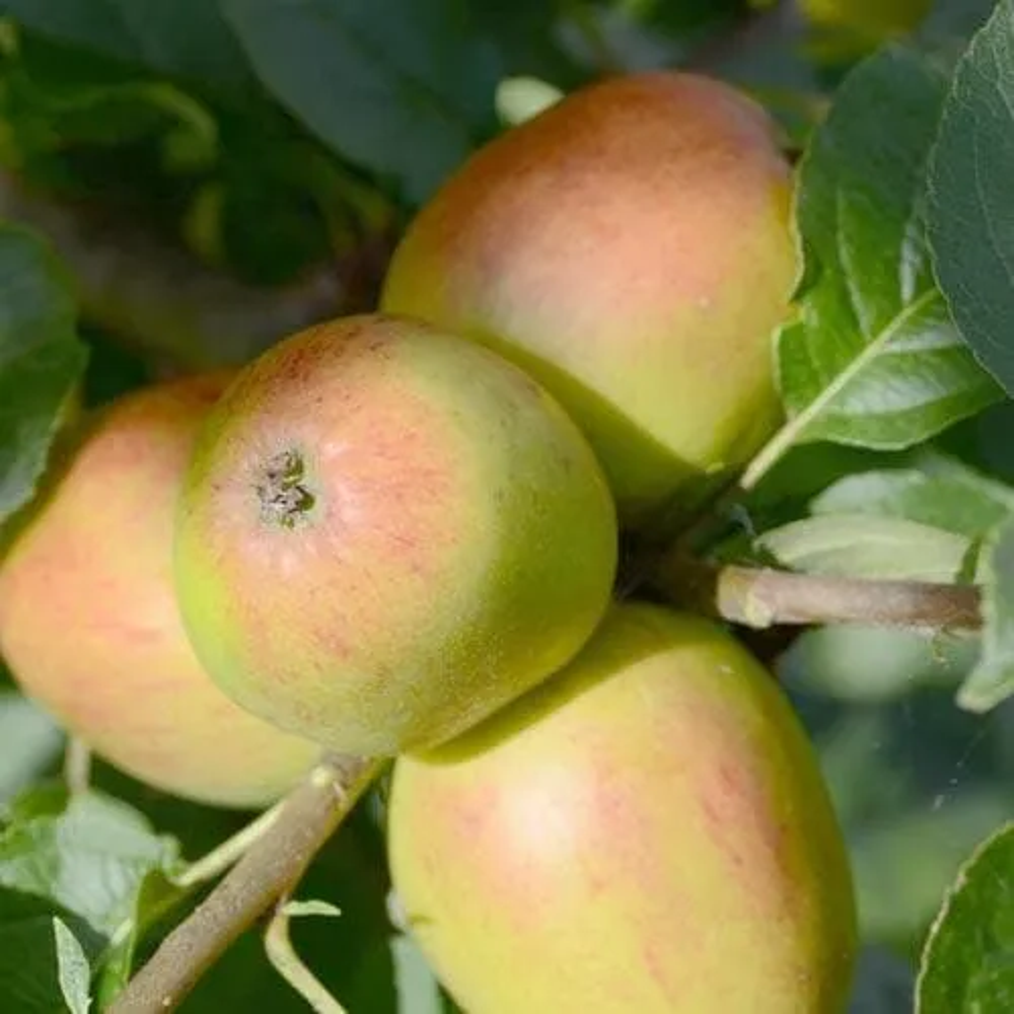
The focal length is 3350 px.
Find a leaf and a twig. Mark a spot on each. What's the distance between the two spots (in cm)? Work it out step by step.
Leaf: pixel (875, 274), depth ≈ 54.5 cm
Twig: pixel (822, 597), depth ≈ 50.2 cm
Offset across the image ≈ 5.3 cm
Depth offset = 54.5 − 50.2 = 4.3 cm
Straight-line distance = √(offset across the image² + depth offset²) = √(5.3² + 4.3²) = 6.8 cm
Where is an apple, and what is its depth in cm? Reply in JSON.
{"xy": [625, 274], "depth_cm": 52.2}
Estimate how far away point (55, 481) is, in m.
0.557
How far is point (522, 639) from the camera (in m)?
0.488
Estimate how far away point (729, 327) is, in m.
0.526
